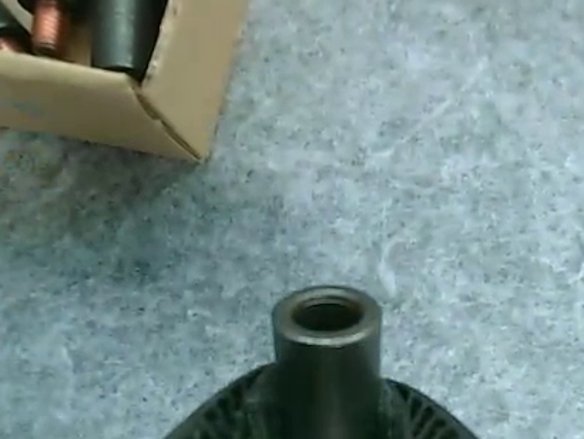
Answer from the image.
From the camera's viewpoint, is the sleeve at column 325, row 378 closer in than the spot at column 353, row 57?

Yes.

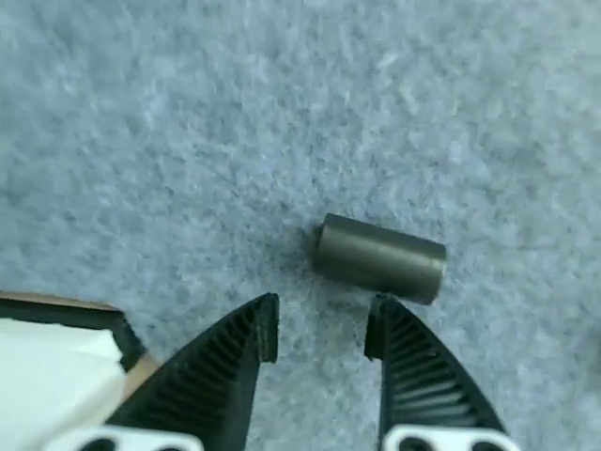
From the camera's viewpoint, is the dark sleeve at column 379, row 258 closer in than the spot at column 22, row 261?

Yes.

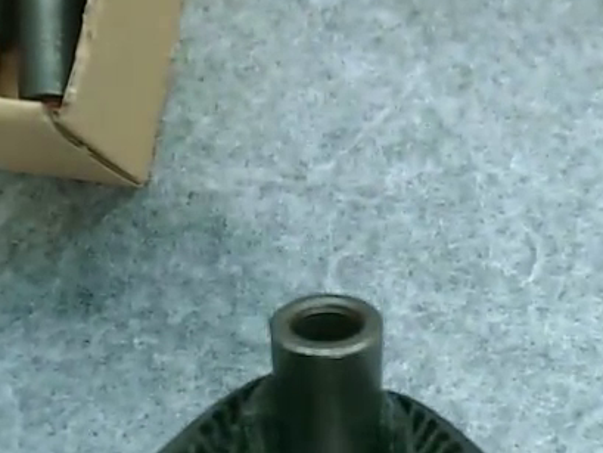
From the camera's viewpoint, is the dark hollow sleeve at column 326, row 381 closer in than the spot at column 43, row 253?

Yes.

